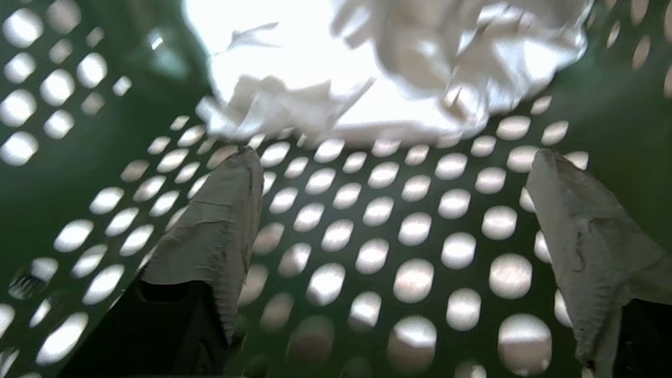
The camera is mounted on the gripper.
Input: Can you see whether point (18, 79) or point (543, 269) is farther from the camera?
Output: Farther: point (18, 79)
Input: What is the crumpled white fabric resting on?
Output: a green surface with holes
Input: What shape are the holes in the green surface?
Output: round or oval
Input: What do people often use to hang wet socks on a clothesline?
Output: clothes pegs
Input: How much larger is the depth of the white garment seen at (399, 37) than that of the perforated basket floor seen at (399, 235), in cm?
Output: My estimate is 4 centimetres.
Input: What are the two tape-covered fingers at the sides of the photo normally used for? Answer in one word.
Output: gripping
